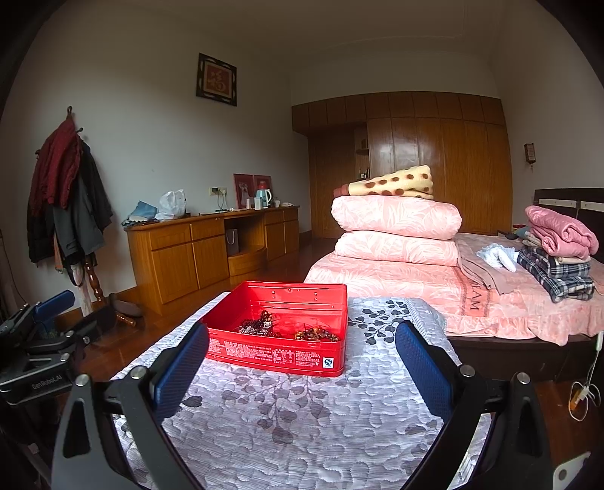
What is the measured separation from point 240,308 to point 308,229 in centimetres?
401.1

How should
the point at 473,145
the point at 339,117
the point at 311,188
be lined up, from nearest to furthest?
the point at 473,145
the point at 339,117
the point at 311,188

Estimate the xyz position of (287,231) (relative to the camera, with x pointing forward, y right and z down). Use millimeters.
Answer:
(3038, -188, -338)

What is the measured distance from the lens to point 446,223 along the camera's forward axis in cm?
90.5

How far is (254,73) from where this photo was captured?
2.673m

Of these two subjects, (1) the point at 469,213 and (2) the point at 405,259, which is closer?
(2) the point at 405,259

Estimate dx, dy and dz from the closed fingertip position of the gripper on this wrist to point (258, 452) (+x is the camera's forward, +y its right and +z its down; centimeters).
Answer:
(5.7, -4.9, 18.2)

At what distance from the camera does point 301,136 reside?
403.7 centimetres

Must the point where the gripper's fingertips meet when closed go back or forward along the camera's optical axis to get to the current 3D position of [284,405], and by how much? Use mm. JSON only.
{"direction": "forward", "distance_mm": 135}

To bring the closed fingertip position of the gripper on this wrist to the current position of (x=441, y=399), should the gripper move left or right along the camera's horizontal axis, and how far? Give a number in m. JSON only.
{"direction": "right", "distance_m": 0.050}

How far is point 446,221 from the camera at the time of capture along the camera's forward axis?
35.54 inches

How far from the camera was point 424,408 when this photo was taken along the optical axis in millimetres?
225

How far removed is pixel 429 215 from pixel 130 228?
198.5 cm

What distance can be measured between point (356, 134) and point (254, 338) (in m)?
3.994

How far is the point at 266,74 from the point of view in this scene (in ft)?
9.558

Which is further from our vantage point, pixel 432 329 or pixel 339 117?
pixel 339 117

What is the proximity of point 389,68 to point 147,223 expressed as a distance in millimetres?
4040

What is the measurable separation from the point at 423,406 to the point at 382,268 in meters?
0.820

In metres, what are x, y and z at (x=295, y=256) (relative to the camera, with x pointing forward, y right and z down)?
(3.148, -0.091, -0.011)

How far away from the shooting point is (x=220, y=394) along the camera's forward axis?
276 millimetres

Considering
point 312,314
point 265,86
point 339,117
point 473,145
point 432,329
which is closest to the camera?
point 432,329

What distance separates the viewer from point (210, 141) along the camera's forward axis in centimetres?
227.7

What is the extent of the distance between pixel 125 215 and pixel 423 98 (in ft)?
13.460

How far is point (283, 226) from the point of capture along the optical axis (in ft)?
9.672

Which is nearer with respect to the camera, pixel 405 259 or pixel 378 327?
pixel 378 327

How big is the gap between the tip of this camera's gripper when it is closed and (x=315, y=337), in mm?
308

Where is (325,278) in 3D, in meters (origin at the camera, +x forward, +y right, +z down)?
(1.003, 0.103, 0.093)
